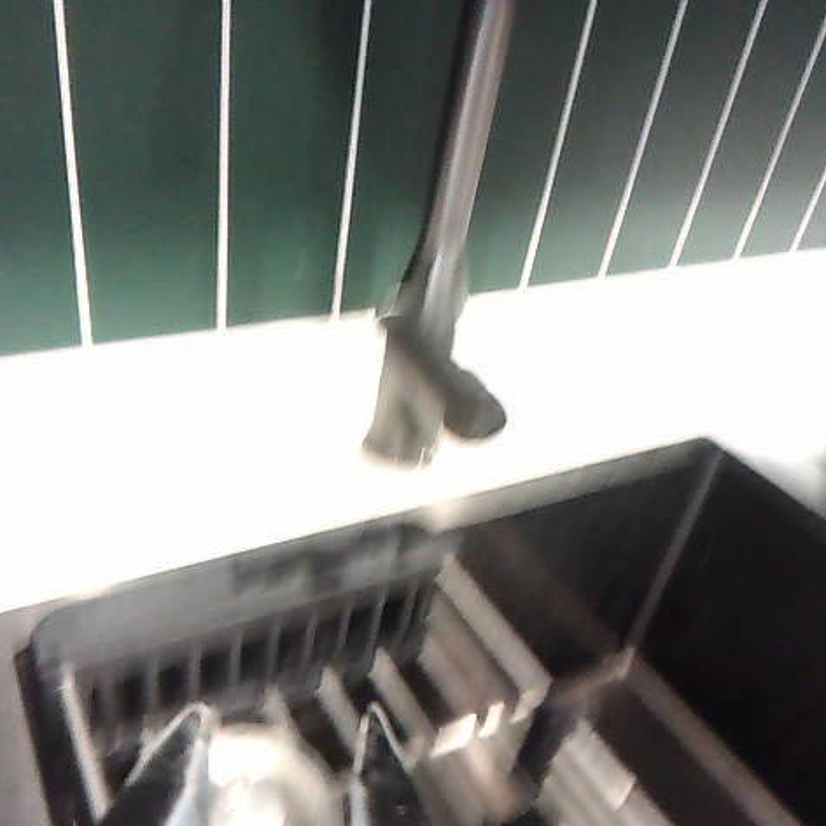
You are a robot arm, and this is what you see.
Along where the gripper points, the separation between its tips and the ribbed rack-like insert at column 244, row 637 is 0.217 m.
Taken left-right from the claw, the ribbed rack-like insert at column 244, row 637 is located 0.050 m left.
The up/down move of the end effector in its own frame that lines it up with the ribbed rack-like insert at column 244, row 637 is 0.195 m down.
